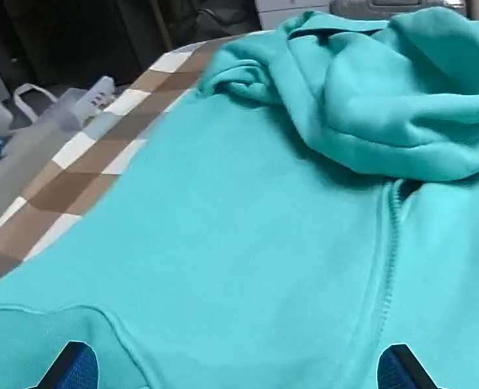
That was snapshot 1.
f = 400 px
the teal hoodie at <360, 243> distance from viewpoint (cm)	21.0
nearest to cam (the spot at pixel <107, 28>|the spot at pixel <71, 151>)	spot at pixel <71, 151>
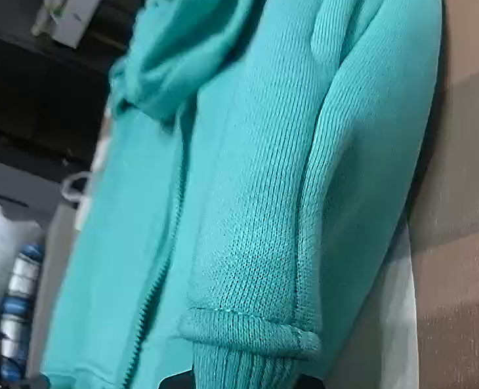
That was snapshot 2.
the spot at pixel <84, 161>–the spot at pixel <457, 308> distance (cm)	277.1
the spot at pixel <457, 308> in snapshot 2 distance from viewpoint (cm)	11.1
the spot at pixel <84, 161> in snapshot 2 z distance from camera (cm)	262.9
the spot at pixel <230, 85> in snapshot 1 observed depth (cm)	38.6
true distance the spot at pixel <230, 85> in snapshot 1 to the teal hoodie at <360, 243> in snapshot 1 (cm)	23.2
